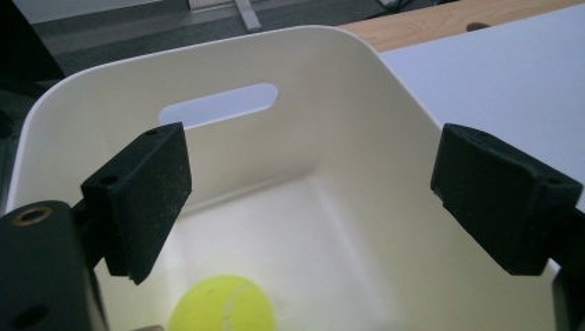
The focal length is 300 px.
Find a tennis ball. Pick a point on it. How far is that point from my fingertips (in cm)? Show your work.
Where the fingertips would meet: at (305, 152), depth ≈ 10.8 cm
Tennis ball: at (224, 305), depth ≈ 22.2 cm
Ahead = object depth - fingertip depth = 22.2 - 10.8 = 11.4 cm
Right of the fingertips ≈ -5.5 cm
Down from the fingertips ≈ 10.9 cm
Straight-line distance = sqrt(ahead^2 + right^2 + down^2) = sqrt(11.4^2 + (-5.5)^2 + 10.9^2) = 16.7 cm
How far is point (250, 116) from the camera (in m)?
0.23
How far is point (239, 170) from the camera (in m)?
0.27
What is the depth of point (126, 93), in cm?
17.8
